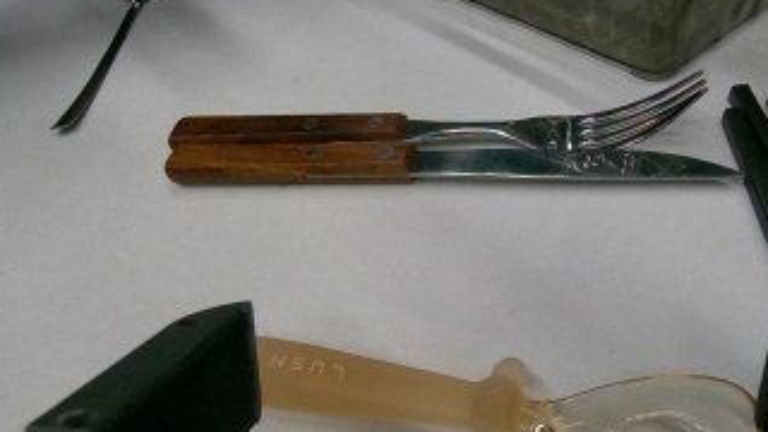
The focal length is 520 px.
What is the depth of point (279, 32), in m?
0.271
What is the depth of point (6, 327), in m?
0.171
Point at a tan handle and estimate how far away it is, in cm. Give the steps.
Location: (205, 164)
Edge pixels: (290, 145), (290, 183)
Size in pixels = 183 - 145 = 38 px
Actual size ≈ 1.4 cm
Depth = focal length * actual size / size in pixels = 520 * 1.4 / 38 = 19.2 cm
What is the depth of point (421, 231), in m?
0.171
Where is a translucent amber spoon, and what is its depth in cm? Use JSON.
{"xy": [661, 430], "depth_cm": 12.1}
